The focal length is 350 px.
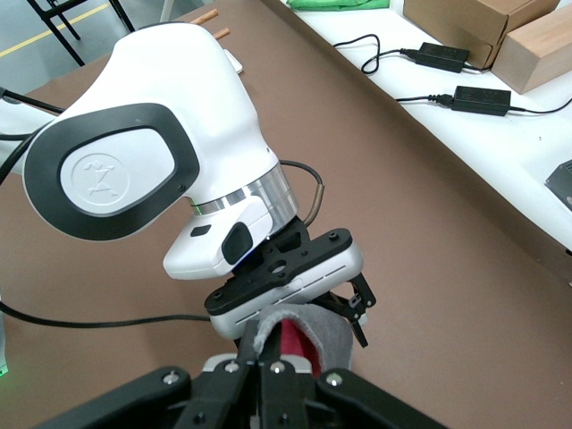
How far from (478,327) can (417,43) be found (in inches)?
27.40

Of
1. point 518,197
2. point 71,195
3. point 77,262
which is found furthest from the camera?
point 77,262

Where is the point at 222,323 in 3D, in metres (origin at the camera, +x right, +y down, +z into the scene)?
(-0.052, 0.086, 0.274)

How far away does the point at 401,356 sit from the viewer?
1.748 ft

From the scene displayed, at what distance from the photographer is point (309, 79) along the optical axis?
2.814 feet

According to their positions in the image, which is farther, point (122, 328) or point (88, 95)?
point (122, 328)

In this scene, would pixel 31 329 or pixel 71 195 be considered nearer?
pixel 71 195

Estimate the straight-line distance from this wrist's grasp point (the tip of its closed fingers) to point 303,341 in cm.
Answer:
2.5

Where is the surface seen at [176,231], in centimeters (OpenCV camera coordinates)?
(-22.7, 3.1, 70.3)

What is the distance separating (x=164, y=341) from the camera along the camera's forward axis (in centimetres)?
59.8

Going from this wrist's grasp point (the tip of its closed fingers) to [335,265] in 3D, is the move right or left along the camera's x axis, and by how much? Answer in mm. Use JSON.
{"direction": "right", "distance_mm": 47}

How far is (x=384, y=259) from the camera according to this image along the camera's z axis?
610mm

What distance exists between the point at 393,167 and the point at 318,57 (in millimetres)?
392

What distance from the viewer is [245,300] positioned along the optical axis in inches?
10.69

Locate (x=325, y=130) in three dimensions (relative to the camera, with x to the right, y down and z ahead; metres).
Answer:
(0.084, -0.192, 0.772)

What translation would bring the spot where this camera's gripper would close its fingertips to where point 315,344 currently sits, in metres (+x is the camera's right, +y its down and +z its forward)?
(0.025, 0.007, 0.015)

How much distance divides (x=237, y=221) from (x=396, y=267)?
40.6cm

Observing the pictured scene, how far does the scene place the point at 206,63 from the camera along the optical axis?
10.11 inches

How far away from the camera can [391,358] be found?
53.3cm

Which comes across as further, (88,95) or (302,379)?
(88,95)

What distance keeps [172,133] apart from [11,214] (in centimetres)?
78.7

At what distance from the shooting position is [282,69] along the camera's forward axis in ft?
2.923

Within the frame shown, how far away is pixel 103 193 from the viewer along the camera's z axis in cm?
22.7

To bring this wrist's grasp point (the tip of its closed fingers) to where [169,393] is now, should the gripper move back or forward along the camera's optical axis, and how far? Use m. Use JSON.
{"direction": "back", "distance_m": 0.061}

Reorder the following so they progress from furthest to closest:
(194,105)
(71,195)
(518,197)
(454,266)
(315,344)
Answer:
(518,197) → (454,266) → (194,105) → (71,195) → (315,344)

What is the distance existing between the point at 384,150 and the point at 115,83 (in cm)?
58.6

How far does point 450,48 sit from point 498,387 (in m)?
0.721
